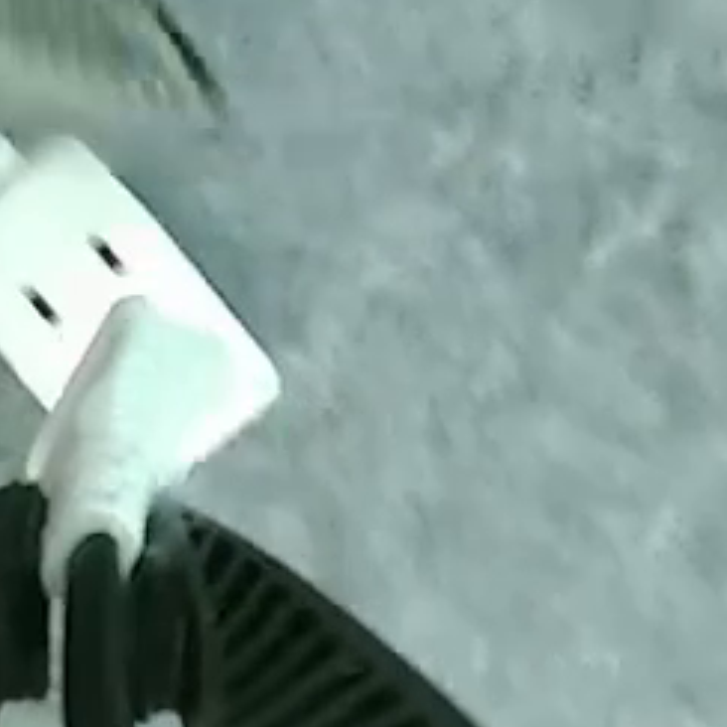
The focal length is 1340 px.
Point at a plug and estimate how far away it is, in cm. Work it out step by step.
Location: (49, 242)
Edge pixels: (8, 367), (165, 233)
Span in pixels = sqrt((165 - 8)^2 + (367 - 233)^2) = 206 px
Real span: about 2.9 cm
Depth = focal length * real span / span in pixels = 1340 * 2.9 / 206 = 18.9 cm
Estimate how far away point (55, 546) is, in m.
0.121
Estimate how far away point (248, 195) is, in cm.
21.4
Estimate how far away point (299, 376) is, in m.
0.215
